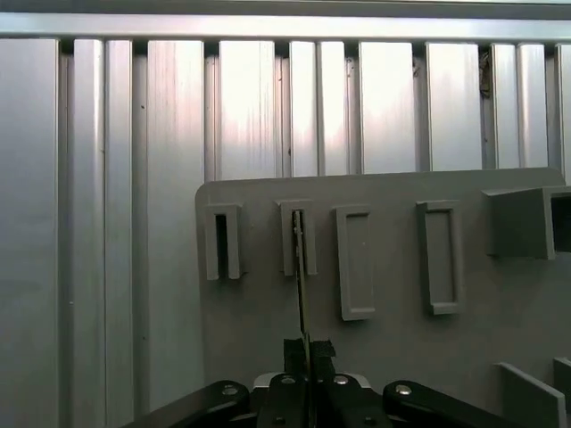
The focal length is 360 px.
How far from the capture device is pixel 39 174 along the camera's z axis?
0.193 metres

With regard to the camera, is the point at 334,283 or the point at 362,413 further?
the point at 334,283

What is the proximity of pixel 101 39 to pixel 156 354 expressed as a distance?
178mm

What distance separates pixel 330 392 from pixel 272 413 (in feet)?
0.074

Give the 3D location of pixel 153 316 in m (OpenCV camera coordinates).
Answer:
(-0.071, 0.053, 0.193)

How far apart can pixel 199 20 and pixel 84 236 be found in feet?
0.452

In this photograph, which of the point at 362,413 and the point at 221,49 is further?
the point at 221,49

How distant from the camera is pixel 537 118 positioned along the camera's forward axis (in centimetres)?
20.6

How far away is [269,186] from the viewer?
191mm

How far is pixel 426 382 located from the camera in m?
0.192

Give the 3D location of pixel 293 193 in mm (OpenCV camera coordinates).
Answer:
(5, -14, 191)

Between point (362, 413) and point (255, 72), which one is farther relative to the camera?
point (255, 72)

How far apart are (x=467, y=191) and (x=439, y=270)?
4.9 centimetres

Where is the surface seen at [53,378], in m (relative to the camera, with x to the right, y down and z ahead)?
(-0.125, 0.086, 0.189)

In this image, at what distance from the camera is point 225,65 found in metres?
0.199

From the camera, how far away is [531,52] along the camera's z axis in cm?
20.7

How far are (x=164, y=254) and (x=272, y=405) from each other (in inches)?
4.62

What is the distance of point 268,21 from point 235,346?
182mm

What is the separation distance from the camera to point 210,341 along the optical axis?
0.190 metres

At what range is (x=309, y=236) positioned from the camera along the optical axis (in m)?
0.176

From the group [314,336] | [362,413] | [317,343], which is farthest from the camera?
[314,336]

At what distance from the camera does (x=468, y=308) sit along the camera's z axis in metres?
0.194

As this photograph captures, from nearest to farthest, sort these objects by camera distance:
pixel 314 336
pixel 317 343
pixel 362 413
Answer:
pixel 362 413, pixel 317 343, pixel 314 336
